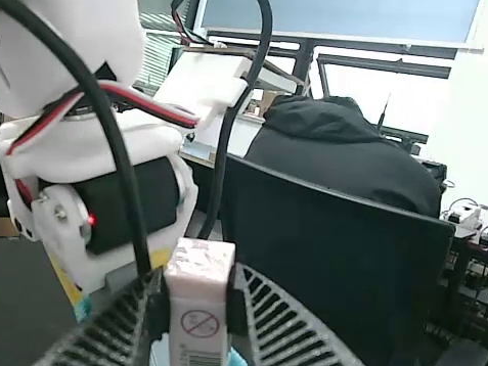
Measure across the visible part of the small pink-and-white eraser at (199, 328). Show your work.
Physical size ≈ 1.6 cm
Opposite edges: (169, 326), (226, 330)
Size in pixels = √((226 − 169)² + (330 − 326)²) = 57 px
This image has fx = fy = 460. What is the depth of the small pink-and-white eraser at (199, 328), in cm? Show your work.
Distance from the camera = focal length × physical size ÷ size in pixels = 460 × 1.6 ÷ 57 = 12.9 cm
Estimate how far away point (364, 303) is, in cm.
71.6
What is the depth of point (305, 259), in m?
0.756
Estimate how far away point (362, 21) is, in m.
2.469
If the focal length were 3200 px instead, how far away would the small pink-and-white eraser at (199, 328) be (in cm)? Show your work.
Distance from the camera = focal length × physical size ÷ size in pixels = 3200 × 1.6 ÷ 57 = 89.8 cm
